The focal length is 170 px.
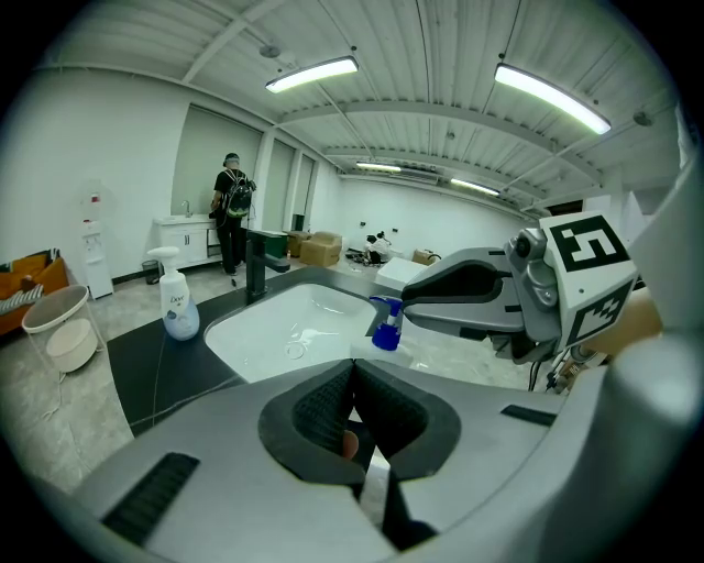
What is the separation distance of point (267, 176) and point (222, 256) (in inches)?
84.92

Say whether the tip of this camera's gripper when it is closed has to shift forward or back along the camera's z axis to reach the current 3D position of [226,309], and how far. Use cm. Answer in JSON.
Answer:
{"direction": "forward", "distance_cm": 25.6}

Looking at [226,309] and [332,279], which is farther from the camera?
[332,279]

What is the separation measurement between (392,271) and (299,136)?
12.166 ft

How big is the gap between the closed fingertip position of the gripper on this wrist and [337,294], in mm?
531

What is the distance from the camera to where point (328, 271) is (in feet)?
2.694

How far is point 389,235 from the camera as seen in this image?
4.922m

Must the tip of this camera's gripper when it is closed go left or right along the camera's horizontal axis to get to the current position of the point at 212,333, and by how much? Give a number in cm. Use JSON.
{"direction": "left", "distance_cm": 30.9}

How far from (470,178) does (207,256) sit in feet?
18.703

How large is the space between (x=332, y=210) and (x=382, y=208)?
5.223 feet

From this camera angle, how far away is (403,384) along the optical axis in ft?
0.234

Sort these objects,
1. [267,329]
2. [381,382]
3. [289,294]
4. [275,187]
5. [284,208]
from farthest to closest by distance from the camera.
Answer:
1. [284,208]
2. [275,187]
3. [289,294]
4. [267,329]
5. [381,382]

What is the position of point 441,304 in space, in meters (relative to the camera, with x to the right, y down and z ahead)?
(0.076, 0.020, 0.131)

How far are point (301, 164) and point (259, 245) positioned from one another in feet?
15.166

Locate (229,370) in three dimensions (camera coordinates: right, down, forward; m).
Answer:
(-0.208, 0.153, 0.225)

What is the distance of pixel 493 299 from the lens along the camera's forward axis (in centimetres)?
11.1

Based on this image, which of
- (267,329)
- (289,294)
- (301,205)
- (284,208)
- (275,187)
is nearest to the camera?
(267,329)

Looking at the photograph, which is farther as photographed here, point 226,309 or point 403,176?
point 403,176

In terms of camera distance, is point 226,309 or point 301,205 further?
point 301,205

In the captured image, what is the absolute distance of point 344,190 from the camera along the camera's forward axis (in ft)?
16.555

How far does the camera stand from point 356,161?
13.658ft

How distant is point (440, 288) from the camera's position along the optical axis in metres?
0.158

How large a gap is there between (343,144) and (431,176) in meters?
2.487

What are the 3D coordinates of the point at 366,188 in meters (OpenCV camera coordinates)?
(0.465, -2.882, 4.823)

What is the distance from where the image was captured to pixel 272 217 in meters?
3.600

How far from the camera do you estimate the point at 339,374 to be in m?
0.086

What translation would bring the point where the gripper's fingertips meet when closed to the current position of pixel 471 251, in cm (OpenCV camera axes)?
(11.7, -8.4, 4.2)
